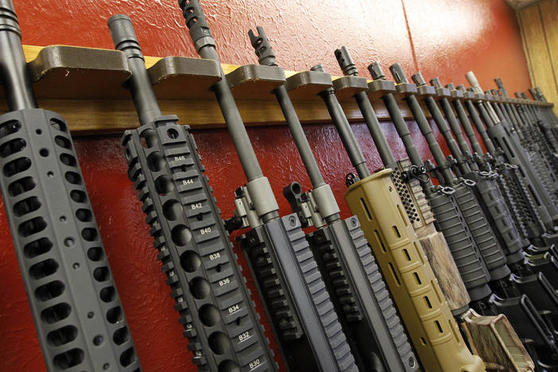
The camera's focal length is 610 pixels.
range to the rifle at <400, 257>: 0.633 m
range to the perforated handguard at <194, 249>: 0.477 m
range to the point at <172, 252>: 0.475 m
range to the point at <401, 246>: 0.633 m
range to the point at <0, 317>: 0.477 m
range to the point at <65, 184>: 0.438 m
